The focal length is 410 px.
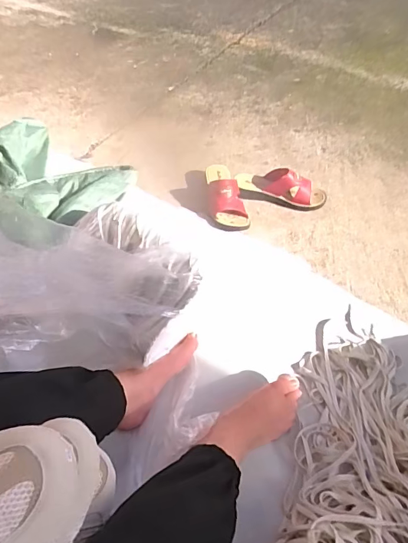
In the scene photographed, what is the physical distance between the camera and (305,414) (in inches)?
27.51

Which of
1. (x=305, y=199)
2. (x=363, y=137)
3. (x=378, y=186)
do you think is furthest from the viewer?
(x=363, y=137)

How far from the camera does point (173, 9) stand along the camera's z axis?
200.5cm

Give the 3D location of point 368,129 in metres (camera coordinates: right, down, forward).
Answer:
(0.531, -0.457, 1.318)

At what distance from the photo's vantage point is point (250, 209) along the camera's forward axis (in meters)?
1.048

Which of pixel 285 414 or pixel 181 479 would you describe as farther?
pixel 285 414

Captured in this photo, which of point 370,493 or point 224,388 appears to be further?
point 224,388

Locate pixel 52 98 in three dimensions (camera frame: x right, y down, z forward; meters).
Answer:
(-0.519, -0.594, 1.398)

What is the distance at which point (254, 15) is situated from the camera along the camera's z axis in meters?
2.019

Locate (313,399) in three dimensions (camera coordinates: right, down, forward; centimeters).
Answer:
(19.1, 22.3, 71.1)

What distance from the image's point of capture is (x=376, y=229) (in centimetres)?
101.0

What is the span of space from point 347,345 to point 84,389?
497 mm

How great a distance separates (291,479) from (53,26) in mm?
2061

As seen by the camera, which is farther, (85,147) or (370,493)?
(85,147)

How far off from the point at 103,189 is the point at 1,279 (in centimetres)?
47.3

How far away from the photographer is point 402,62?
5.559 feet

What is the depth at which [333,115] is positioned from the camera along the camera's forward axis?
137.4 cm

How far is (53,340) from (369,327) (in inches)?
23.61

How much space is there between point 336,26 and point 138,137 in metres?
1.381

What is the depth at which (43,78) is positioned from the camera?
1475 millimetres

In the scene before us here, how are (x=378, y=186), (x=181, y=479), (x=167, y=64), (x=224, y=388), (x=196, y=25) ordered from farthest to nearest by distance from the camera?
(x=196, y=25), (x=167, y=64), (x=378, y=186), (x=224, y=388), (x=181, y=479)

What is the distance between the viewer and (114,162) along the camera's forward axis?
1.136 metres

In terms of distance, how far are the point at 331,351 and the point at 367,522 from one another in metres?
0.301
